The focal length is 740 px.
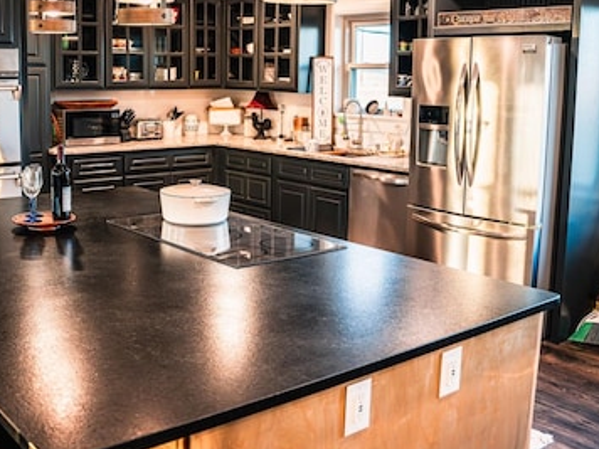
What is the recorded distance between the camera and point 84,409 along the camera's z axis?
4.63 feet

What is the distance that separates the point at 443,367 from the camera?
1988 millimetres

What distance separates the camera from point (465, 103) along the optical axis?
457 cm

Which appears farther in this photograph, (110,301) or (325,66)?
(325,66)

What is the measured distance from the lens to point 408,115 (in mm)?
5928

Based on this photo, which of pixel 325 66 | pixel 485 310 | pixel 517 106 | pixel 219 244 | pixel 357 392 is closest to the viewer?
pixel 357 392

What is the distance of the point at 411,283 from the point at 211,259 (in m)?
0.67

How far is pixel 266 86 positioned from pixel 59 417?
5.49 m

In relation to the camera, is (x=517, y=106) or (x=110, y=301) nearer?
(x=110, y=301)

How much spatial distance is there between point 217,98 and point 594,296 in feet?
13.6

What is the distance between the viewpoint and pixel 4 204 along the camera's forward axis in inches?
138

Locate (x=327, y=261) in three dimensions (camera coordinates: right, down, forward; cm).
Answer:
(9, 13, 258)

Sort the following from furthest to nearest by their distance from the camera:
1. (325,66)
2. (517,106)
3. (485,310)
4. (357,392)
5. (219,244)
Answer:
1. (325,66)
2. (517,106)
3. (219,244)
4. (485,310)
5. (357,392)

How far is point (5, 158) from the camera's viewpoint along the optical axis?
490 centimetres

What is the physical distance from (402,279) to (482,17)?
9.55 feet

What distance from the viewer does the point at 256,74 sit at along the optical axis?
669 cm

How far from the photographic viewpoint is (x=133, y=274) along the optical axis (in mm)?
2326

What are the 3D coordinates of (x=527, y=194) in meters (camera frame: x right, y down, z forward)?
(1.31, -0.18, 4.42)

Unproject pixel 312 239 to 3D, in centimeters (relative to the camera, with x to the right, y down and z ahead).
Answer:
(5, 6, 289)

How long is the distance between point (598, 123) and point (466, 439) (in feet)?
9.81

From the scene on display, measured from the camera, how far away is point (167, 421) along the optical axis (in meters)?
1.38

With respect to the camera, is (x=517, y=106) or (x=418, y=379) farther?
(x=517, y=106)

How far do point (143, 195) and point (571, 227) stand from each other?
2.50 m
